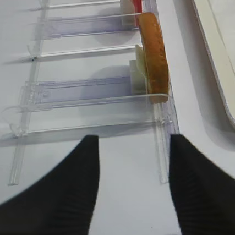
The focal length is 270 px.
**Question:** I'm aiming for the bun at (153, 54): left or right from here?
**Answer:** Right.

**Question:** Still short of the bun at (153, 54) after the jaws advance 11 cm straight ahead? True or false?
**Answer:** True.

